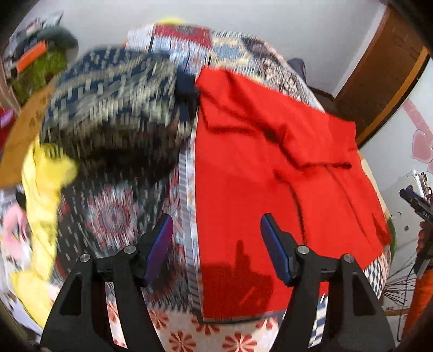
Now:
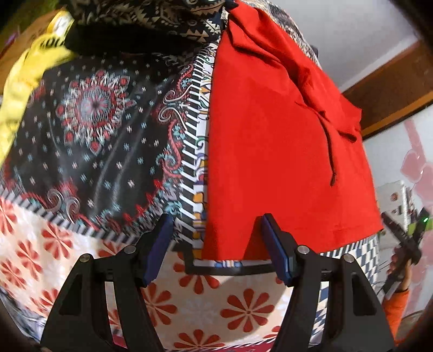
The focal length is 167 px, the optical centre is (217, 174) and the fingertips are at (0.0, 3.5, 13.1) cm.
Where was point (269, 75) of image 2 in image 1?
[247, 149]
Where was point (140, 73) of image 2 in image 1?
[138, 180]
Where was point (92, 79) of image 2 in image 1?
[103, 194]
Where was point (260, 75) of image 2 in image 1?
[238, 154]
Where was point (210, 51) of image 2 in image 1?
[189, 144]
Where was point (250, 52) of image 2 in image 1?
[225, 129]
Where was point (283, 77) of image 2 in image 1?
[261, 145]
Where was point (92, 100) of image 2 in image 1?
[110, 214]
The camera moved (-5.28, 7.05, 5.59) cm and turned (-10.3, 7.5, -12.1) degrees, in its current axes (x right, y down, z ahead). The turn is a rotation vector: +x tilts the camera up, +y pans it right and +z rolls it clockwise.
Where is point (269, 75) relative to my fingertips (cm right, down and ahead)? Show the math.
In image 1: (247, 149)
Lens distortion: too large to triangulate
Depth by eye ≈ 20.5 cm
Right of the camera ≈ 7.7 cm
Down from the camera ≈ -14.5 cm
From the fingertips = (right, down, depth) − fingertips = (7.7, -14.5, 20.5) − (0.0, 3.5, 13.1) = (7.7, -18.0, 7.4) cm
Would the fingertips close on that exact spot? no
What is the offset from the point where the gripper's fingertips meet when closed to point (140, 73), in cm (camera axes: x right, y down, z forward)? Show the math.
In image 1: (138, 180)
Lens distortion: too large to triangulate
Depth by eye ≈ 17.7 cm
Right of the camera ≈ -10.4 cm
Down from the camera ≈ -13.6 cm
From the fingertips = (right, down, depth) − fingertips = (-10.4, -13.6, 17.7) − (0.0, 3.5, 13.1) = (-10.4, -17.1, 4.6) cm
Would the fingertips close on that exact spot? no
